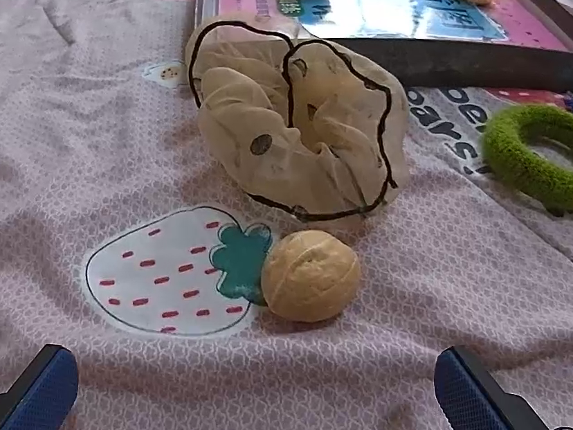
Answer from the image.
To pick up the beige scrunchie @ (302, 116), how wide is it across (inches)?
My estimate is 3.4 inches.
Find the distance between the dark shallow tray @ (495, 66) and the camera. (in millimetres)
The camera is 229 millimetres from the dark shallow tray @ (495, 66).
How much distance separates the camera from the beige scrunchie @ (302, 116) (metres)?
Around 0.182 metres.
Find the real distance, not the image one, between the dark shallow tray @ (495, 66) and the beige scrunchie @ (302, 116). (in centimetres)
I'd say 14.9 centimetres.
